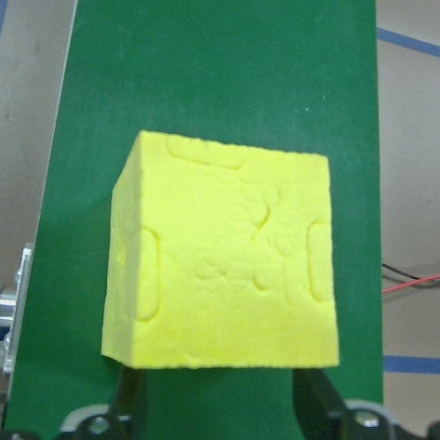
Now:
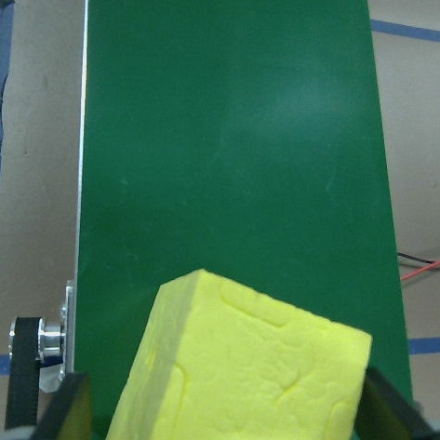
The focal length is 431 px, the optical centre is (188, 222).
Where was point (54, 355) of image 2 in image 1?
[6, 325]
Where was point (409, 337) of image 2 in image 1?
[386, 352]
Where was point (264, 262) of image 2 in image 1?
hidden
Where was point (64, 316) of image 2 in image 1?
[18, 280]
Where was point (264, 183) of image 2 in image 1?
hidden
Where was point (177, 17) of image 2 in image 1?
out of view
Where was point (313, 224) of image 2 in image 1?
hidden
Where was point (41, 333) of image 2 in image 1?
out of view
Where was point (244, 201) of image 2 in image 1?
hidden
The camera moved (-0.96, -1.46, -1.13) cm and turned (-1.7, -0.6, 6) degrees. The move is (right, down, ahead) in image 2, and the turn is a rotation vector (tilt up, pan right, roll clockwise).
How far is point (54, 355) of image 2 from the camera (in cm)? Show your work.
In image 1: (6, 325)
Lens distortion: small
Without the rotation = (6, 325) rotated by (1.7, 0.6, -6) degrees = (24, 329)
Disparity in x = 24 − 54 = -30 px
Pixels from centre = 24 − 188 = -164 px
Depth = (focal length × move right − pixels from centre × move ahead) ÷ disparity = (431 × (-0.96) − (-164) × (-1.13)) ÷ (-30) = (-413.76 − 185.32) ÷ (-30) = -599.08 ÷ (-30) = 20.0 cm
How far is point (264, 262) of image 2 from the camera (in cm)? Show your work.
In image 1: hidden, so can't triangulate
Depth ≈ 19.2 cm
